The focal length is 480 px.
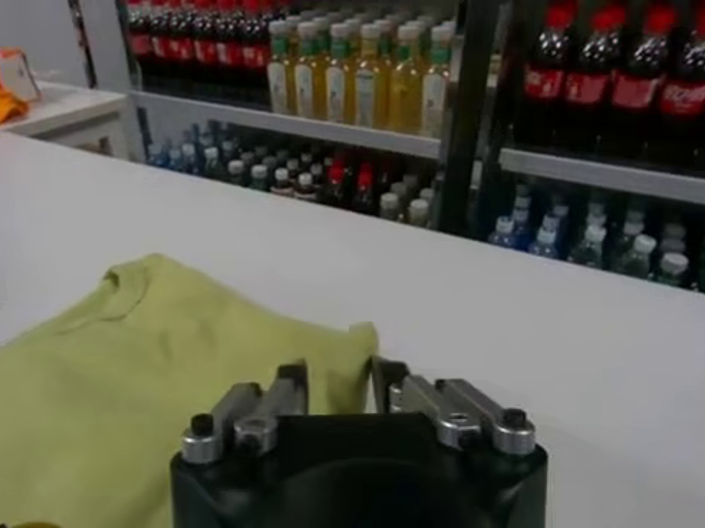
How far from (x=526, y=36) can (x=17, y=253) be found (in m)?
0.830

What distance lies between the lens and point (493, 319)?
37.3 cm

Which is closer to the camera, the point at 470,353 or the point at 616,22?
the point at 470,353

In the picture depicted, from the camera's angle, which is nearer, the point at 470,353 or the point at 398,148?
the point at 470,353

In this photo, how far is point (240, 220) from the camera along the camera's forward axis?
1.640 ft

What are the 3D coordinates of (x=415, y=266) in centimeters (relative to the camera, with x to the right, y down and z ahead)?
(5.7, 0.2, 43.3)

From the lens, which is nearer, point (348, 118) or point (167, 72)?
point (348, 118)

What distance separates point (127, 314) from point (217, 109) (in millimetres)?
891

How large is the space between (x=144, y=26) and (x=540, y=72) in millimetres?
934

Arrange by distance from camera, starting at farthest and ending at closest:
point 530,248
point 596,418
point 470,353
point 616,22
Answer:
point 530,248 > point 616,22 > point 470,353 > point 596,418

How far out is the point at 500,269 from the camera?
431 millimetres

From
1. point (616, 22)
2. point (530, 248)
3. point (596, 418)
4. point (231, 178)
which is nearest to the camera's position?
point (596, 418)

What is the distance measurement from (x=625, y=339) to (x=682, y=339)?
0.041 meters

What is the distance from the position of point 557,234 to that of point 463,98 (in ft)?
1.162

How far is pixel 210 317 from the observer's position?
36.2cm

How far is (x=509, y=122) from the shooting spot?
2.884 ft

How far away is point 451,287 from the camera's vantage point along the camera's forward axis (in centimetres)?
40.6

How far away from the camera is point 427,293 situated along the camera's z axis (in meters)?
0.398

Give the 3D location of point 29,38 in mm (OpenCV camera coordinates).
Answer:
(-1560, -1091, 2222)

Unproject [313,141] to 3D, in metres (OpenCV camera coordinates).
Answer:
(-0.110, -0.345, 1.342)

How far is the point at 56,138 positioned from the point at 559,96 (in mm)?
922

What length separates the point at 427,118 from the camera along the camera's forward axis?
0.956 metres

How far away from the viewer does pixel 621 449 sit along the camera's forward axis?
278 millimetres
